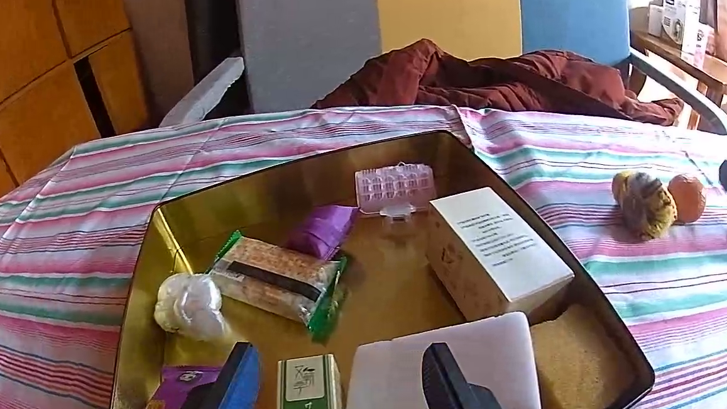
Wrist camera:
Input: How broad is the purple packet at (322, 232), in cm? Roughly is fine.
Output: About 3 centimeters.
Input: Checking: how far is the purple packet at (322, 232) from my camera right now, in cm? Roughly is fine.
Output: 28 centimeters from the camera.
